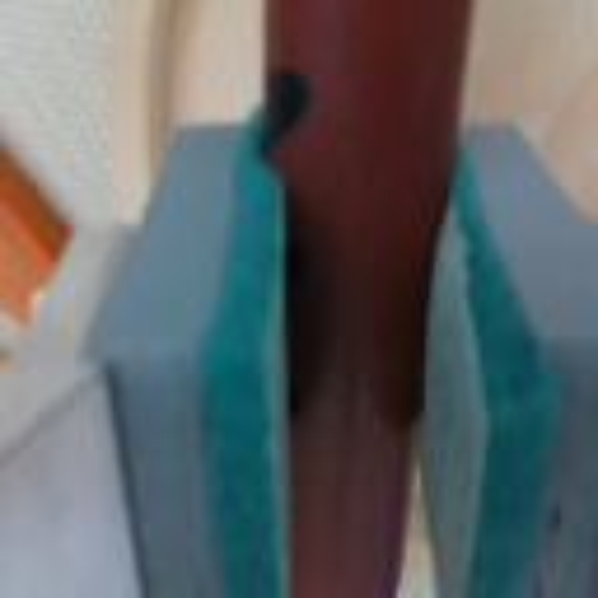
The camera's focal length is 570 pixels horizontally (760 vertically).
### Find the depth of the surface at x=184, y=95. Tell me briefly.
3.7 inches, roughly.

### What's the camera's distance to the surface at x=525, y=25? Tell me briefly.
Around 3.6 inches.

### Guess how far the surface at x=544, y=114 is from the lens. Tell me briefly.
Around 3.8 inches.

